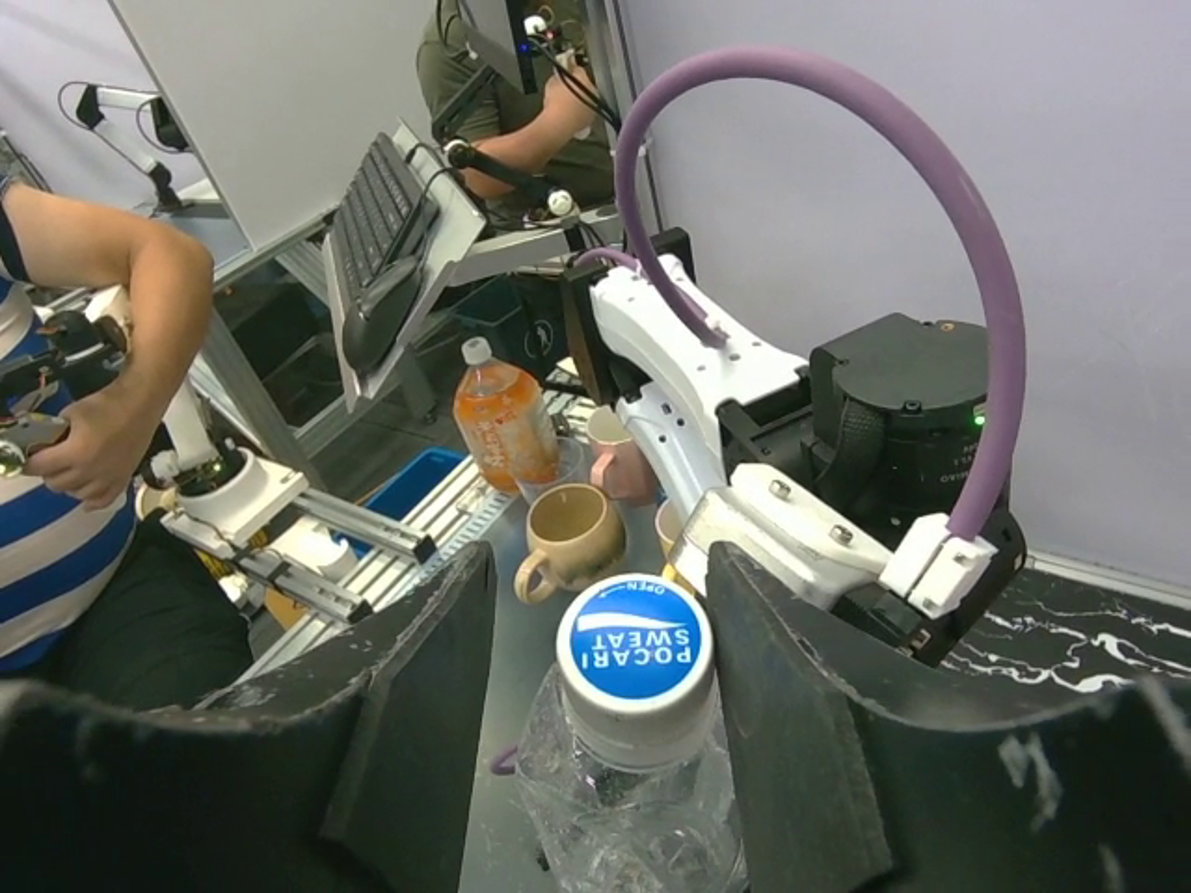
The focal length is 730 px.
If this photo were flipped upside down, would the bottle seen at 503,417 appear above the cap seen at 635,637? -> no
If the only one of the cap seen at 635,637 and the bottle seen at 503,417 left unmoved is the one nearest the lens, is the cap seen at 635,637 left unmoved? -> yes
